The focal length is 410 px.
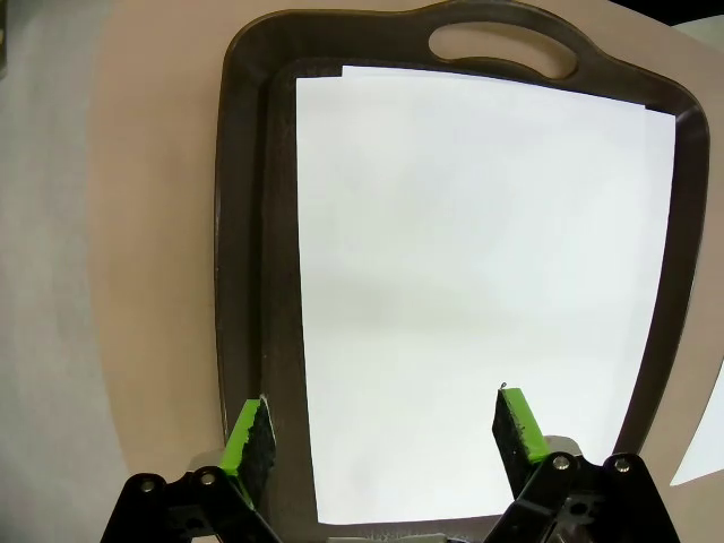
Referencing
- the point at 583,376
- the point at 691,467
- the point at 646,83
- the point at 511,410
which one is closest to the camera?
the point at 511,410

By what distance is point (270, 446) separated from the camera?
131 millimetres

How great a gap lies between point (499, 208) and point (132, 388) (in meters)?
0.264

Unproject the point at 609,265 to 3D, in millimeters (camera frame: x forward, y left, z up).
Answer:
(223, -151, 15)

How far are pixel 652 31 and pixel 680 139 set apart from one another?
79 millimetres

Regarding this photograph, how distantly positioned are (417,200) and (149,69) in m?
0.175

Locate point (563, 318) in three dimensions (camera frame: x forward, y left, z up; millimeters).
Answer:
(233, -123, -18)

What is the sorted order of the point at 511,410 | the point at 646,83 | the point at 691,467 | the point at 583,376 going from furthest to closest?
the point at 691,467, the point at 583,376, the point at 646,83, the point at 511,410

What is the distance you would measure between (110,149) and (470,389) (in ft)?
0.878

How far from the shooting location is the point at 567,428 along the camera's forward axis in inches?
10.09

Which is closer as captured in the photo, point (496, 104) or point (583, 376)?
point (496, 104)

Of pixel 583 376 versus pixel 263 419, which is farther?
pixel 583 376

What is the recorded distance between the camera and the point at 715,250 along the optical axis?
227mm

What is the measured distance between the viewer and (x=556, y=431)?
0.257m

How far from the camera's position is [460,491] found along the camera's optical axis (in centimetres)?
27.1

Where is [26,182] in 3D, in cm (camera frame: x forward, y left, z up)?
(20.6, 23.5, 7.4)

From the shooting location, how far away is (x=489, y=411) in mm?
251

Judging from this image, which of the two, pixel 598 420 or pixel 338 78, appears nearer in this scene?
pixel 338 78

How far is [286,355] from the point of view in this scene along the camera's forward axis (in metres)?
0.238

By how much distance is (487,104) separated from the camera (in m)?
0.200

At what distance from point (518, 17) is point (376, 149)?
0.358ft

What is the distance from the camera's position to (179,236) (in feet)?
0.717

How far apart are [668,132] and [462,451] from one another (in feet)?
0.837
